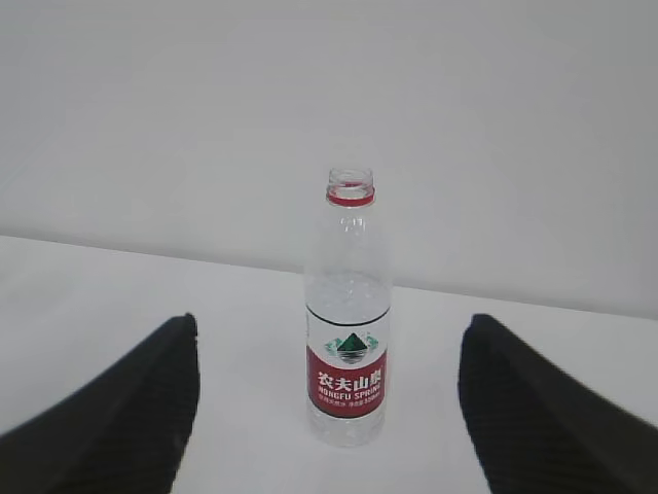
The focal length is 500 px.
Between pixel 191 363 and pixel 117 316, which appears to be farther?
pixel 117 316

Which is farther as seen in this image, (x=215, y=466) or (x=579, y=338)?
(x=579, y=338)

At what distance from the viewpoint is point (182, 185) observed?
2.003 feet

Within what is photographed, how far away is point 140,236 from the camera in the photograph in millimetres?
665

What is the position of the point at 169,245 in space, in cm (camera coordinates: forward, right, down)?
(66.3, -21.2, 2.2)

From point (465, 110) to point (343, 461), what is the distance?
334mm

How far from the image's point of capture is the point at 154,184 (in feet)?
2.03

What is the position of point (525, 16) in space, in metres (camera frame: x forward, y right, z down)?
(0.439, 0.168, -0.182)

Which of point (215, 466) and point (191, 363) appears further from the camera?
point (215, 466)

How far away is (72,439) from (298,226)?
0.54 metres

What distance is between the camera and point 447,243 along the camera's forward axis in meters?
0.57

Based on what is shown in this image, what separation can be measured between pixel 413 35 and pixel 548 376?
0.43 m

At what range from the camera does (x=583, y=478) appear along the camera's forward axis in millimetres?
69

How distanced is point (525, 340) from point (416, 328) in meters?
0.11

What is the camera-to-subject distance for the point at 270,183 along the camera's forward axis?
583mm

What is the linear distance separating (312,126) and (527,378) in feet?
1.55

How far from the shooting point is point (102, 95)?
0.57m

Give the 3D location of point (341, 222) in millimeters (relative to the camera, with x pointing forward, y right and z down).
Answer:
(322, 7, -4)

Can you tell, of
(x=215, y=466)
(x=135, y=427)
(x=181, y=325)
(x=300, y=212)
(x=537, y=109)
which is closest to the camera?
(x=135, y=427)

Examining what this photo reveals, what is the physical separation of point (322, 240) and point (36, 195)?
505mm

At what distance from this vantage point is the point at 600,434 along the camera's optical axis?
0.234 feet

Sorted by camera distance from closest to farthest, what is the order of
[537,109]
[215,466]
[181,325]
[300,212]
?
[181,325] < [215,466] < [537,109] < [300,212]

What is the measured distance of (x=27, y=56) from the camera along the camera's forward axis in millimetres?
565
